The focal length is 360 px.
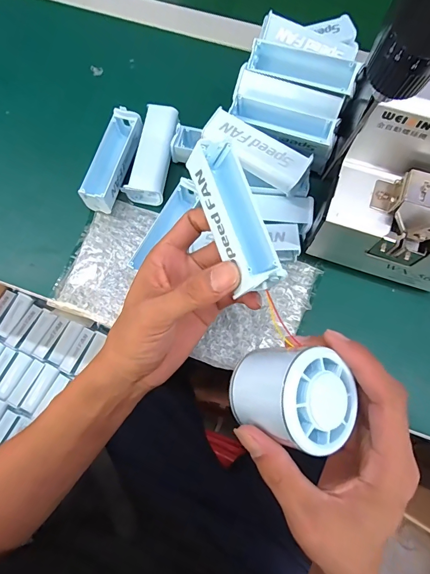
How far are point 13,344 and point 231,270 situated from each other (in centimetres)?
72.2

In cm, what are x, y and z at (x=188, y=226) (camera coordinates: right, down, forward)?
(-2.0, -4.7, 27.7)

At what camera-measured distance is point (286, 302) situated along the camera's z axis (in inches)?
13.23

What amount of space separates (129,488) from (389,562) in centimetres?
81.3

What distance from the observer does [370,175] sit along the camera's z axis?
0.280 m

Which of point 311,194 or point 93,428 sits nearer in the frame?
point 93,428

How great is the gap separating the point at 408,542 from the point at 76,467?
93.2 centimetres

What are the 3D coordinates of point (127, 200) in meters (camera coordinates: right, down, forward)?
(-0.090, -0.089, 0.367)

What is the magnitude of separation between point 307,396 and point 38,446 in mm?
235

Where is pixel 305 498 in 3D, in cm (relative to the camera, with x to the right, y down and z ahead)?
(5.1, 11.9, 20.1)

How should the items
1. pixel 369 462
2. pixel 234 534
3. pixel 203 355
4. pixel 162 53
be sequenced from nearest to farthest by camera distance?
pixel 369 462 < pixel 203 355 < pixel 234 534 < pixel 162 53

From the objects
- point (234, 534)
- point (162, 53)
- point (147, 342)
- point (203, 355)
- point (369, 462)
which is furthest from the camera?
point (162, 53)

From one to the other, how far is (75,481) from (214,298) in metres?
0.230

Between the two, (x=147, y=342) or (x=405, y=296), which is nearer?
(x=147, y=342)

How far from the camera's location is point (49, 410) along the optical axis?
29.8cm

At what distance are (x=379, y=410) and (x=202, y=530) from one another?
12.06 inches

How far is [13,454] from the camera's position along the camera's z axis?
304 mm

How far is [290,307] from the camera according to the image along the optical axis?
334 mm

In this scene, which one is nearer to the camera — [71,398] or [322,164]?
[71,398]

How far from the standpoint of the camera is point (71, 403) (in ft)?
0.938

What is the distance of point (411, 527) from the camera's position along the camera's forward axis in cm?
86.3

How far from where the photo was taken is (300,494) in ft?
0.659

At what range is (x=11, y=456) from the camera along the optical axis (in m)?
0.304
